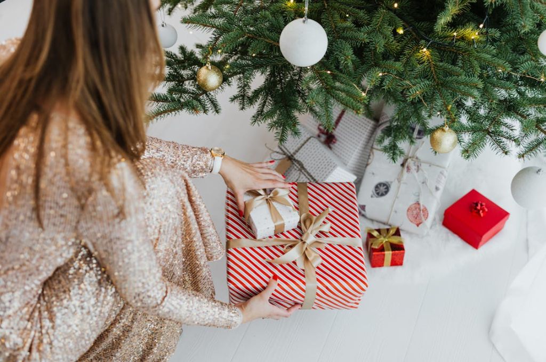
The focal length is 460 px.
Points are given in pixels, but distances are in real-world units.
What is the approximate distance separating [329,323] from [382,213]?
0.42m

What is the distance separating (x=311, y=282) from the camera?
1171 millimetres

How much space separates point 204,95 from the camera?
4.47 ft

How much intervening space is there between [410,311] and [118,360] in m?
0.88

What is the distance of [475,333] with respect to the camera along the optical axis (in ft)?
4.63

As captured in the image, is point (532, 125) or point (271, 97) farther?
point (271, 97)

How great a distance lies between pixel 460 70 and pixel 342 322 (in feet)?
2.69

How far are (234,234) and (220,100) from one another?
0.99 meters

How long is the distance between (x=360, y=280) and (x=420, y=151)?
1.87 feet

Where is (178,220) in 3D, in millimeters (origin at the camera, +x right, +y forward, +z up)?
(-204, 1005, -86)

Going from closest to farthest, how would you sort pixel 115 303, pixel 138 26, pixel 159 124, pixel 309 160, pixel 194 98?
pixel 138 26
pixel 115 303
pixel 194 98
pixel 309 160
pixel 159 124

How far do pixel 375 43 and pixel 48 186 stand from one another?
0.81 m

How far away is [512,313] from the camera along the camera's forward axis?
1381 millimetres

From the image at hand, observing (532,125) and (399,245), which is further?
(399,245)

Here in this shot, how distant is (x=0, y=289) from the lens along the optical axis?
0.80 m

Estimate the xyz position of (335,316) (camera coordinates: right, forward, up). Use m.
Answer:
(0.20, 1.46, -0.43)

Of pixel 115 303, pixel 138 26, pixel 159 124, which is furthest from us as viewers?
pixel 159 124

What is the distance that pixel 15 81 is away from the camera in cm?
70

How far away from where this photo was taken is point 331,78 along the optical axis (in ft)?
3.79

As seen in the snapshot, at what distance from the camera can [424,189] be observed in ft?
5.08

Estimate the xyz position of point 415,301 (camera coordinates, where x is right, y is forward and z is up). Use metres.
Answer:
(0.46, 1.48, -0.39)

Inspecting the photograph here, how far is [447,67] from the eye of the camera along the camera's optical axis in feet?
3.69

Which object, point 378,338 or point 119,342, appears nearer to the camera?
point 119,342
